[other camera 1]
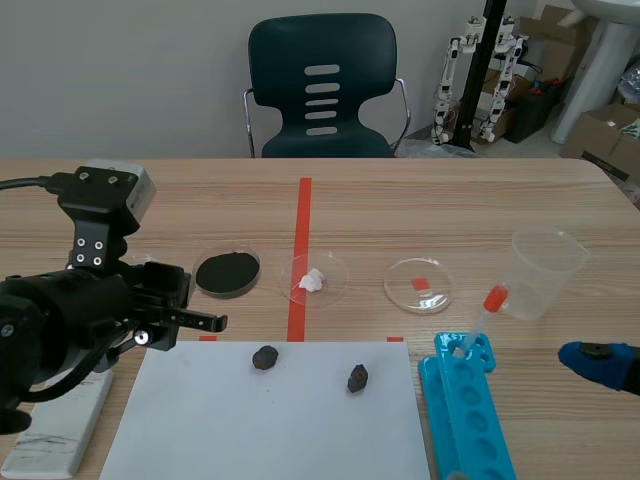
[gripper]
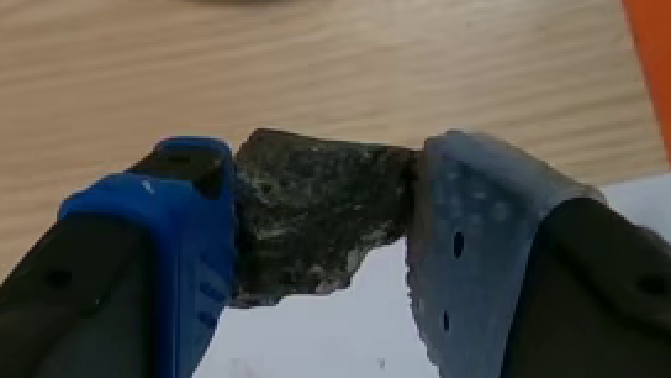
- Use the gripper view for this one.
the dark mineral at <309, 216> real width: 1 inch
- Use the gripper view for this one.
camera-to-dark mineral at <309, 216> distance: 5 inches
